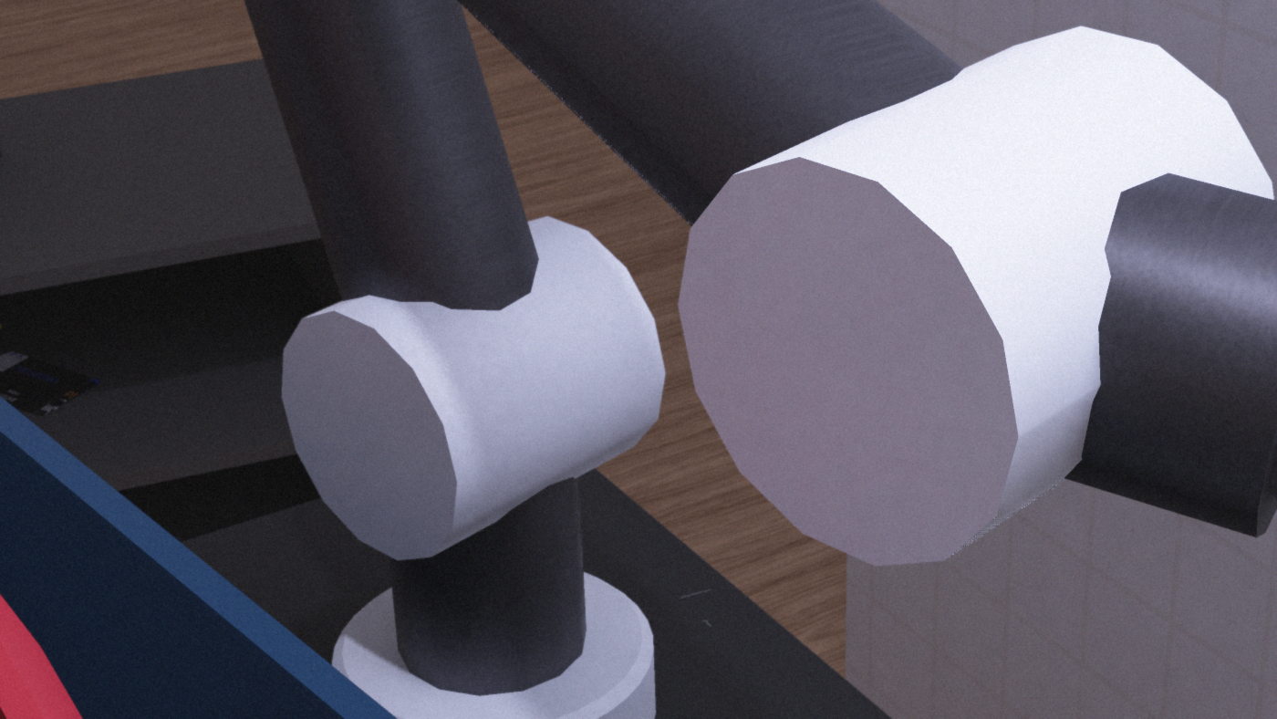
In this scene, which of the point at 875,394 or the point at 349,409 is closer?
the point at 875,394

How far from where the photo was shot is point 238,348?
159.0 cm

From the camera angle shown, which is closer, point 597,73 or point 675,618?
point 597,73

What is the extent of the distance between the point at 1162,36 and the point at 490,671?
1.140ft

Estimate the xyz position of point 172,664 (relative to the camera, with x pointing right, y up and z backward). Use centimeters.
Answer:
(-13.1, -8.6, -66.7)

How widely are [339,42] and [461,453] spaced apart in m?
0.134

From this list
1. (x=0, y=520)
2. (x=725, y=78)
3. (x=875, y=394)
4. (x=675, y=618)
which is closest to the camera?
(x=875, y=394)

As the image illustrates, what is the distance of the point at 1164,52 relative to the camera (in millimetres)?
508

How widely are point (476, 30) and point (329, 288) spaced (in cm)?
228.1

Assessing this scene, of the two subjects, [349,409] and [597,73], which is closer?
[597,73]

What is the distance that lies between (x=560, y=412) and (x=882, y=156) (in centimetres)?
32.5

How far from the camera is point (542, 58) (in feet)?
1.899

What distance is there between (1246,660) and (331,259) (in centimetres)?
41.5

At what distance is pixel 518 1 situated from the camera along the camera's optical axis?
0.579 m

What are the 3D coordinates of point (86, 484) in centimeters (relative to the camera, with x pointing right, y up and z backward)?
(-16.1, -3.6, -69.0)

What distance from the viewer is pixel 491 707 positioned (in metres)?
0.814

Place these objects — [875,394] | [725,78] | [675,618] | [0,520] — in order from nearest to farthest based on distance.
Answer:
[875,394] → [725,78] → [0,520] → [675,618]

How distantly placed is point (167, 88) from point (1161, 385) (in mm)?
1252

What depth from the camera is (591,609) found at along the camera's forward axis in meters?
0.866

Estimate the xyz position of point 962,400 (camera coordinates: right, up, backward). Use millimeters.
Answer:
(62, -8, -455)

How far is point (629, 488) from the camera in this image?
8.346ft

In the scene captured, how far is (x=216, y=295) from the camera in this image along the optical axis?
1.663 m

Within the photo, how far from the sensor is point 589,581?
88.2cm
